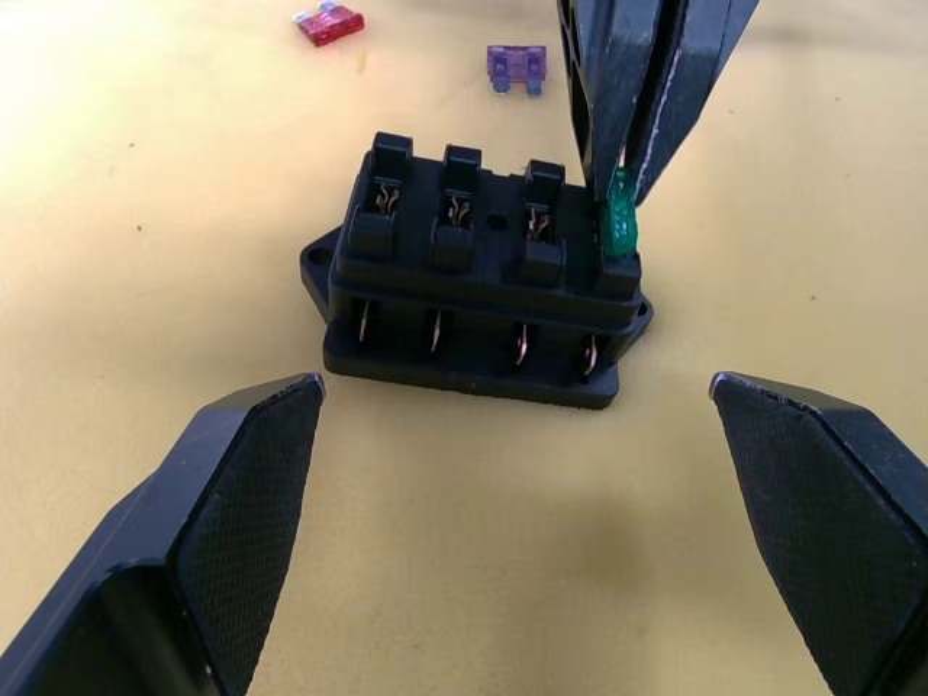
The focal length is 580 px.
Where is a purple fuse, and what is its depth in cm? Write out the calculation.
Location: (516, 68)
Edge pixels: (487, 71), (545, 71)
Size in the image = 545 - 487 = 58 px
Real size: about 1.7 cm
Depth = focal length * real size / size in the image = 580 * 1.7 / 58 = 17.0 cm
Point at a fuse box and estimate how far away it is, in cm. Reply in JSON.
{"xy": [477, 276], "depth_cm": 11.0}
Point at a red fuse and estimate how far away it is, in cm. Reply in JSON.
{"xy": [328, 22], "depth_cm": 17.9}
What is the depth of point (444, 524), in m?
0.109
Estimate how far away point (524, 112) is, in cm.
16.8
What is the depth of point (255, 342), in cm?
12.8
